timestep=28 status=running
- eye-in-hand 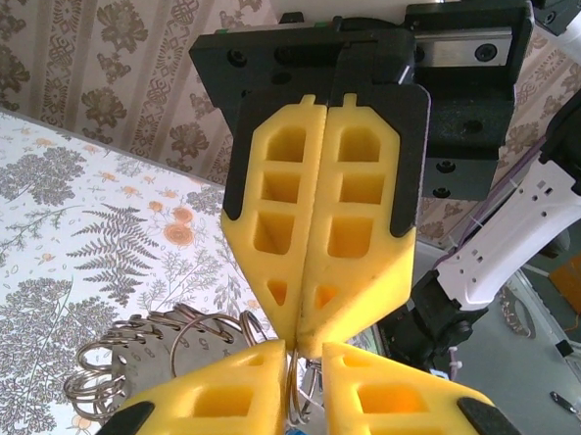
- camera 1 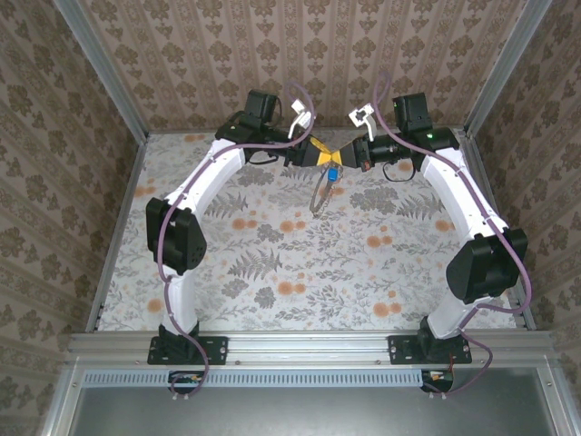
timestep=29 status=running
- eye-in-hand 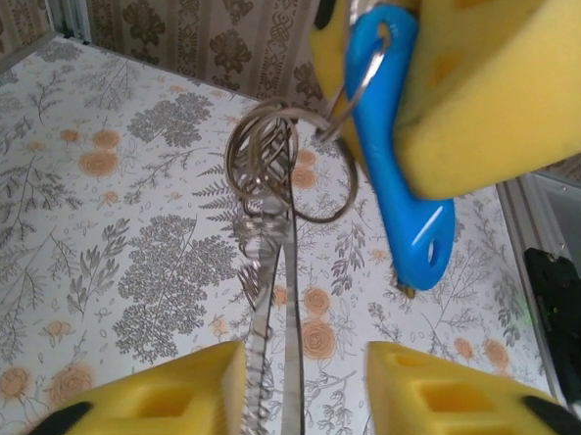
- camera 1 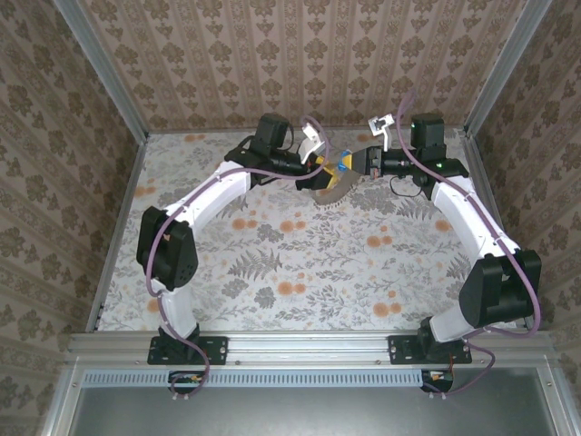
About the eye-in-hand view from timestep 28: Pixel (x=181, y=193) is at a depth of 594 millimetres.
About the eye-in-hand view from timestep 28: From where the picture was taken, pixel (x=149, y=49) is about 570 millimetres away.
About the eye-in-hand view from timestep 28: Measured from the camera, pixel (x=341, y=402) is 63 millimetres away.
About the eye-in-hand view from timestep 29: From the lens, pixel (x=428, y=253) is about 68 millimetres away.
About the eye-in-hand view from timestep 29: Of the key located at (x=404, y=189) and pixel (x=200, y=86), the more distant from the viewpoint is pixel (x=200, y=86).
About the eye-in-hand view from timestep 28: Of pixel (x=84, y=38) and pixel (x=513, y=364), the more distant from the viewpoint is pixel (x=513, y=364).
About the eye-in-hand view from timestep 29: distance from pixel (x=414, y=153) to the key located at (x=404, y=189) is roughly 6 millimetres
